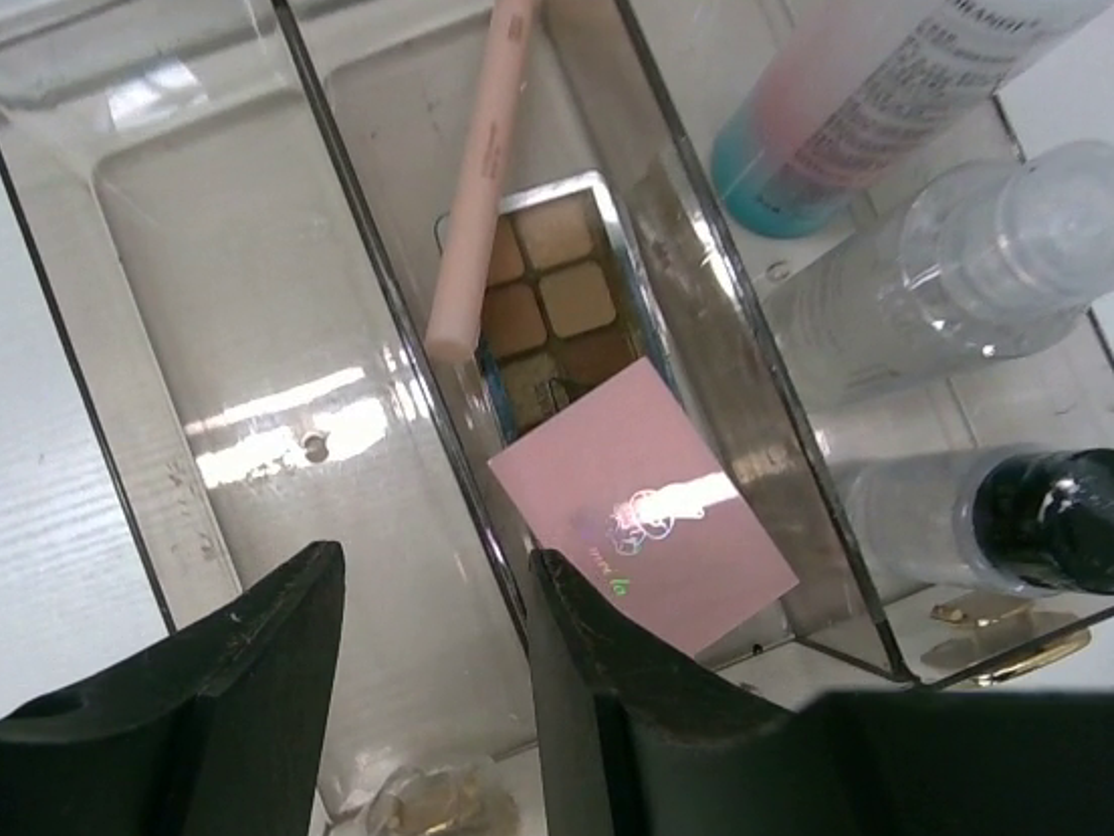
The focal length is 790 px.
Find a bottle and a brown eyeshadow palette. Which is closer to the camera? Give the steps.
Bottle: at (989, 265), depth ~ 14.1 cm
Brown eyeshadow palette: at (564, 311), depth ~ 22.8 cm
Depths: 14.1 < 22.8
Closer: bottle
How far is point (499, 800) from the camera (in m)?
0.208
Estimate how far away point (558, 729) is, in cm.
9.9
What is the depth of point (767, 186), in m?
0.223
